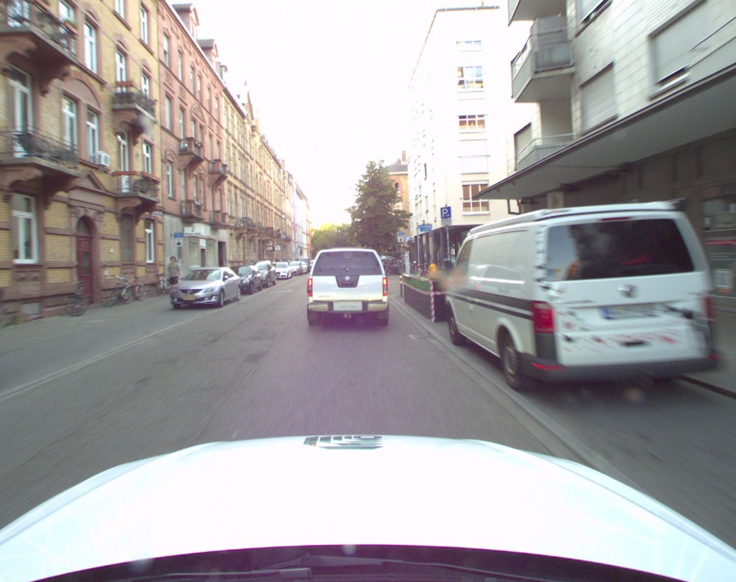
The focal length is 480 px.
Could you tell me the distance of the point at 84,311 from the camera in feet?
48.1

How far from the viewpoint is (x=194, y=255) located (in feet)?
97.2

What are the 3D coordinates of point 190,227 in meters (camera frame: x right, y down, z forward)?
(-10.32, -3.64, 26.65)

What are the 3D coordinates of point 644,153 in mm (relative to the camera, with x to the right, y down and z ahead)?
(6225, -3127, 11115)

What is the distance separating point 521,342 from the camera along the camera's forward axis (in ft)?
17.5

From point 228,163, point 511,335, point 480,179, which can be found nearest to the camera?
point 511,335

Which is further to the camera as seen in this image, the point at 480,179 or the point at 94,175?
the point at 480,179

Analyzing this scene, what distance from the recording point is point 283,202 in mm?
75533

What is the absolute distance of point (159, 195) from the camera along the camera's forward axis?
76.0 ft

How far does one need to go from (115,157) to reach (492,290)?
59.6ft

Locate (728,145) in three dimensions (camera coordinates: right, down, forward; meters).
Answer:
(6.59, -2.67, 9.10)

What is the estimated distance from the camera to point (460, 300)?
7666 mm

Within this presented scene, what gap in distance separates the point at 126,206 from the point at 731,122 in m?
19.0

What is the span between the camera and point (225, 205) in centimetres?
3667

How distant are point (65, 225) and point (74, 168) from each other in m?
2.11

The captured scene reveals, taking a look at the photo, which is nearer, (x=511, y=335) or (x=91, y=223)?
(x=511, y=335)

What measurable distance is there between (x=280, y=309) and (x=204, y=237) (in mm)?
17966

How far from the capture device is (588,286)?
16.0 ft

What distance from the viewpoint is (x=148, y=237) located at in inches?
881

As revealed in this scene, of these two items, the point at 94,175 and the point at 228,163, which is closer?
the point at 94,175

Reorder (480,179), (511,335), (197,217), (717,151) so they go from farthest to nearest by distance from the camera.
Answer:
1. (480,179)
2. (197,217)
3. (717,151)
4. (511,335)

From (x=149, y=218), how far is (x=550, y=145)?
58.5 feet

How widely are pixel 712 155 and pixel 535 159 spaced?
4950 millimetres
